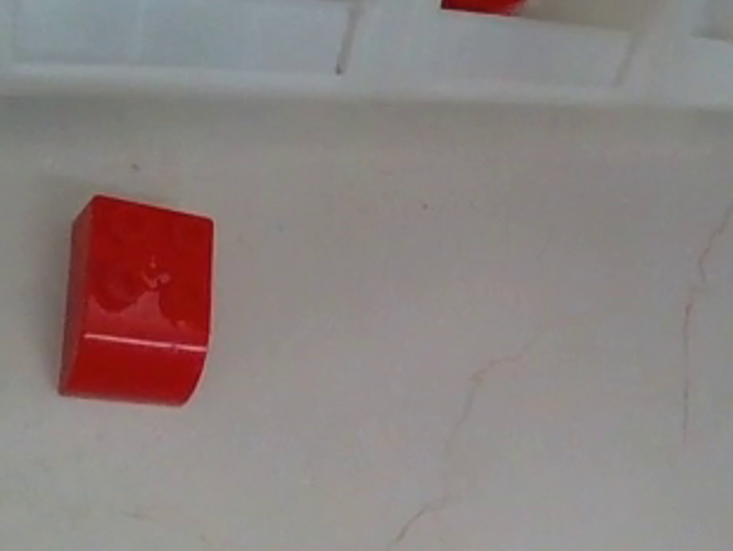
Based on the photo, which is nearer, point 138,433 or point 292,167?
point 138,433

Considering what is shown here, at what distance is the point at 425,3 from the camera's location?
27.3 centimetres

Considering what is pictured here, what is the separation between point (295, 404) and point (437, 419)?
0.050 metres

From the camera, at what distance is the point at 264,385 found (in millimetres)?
267

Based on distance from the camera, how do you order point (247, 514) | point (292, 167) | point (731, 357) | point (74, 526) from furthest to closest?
1. point (731, 357)
2. point (292, 167)
3. point (247, 514)
4. point (74, 526)

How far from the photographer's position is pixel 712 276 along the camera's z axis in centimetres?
39.3

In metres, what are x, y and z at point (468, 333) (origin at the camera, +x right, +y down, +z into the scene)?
(0.034, 0.020, 0.312)

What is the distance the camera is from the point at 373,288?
0.976 ft

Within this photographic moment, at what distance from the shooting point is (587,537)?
31.3cm

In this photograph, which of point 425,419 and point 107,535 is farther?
point 425,419

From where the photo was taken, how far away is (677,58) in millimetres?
350

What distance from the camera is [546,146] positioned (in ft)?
1.182

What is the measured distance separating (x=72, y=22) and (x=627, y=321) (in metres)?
0.226

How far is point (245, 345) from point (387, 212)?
71mm

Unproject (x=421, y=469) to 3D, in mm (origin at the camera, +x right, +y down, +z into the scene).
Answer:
(17, 60, 286)

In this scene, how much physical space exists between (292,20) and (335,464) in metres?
0.124

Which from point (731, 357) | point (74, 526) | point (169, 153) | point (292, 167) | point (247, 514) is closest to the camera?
point (74, 526)

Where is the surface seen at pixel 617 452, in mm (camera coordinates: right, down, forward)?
(92, 65, 332)

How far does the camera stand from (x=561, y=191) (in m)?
0.357

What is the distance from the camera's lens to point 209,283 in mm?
245

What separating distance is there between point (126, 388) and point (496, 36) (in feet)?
0.510

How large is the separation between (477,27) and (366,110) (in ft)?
0.160

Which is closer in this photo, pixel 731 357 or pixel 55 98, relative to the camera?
pixel 55 98
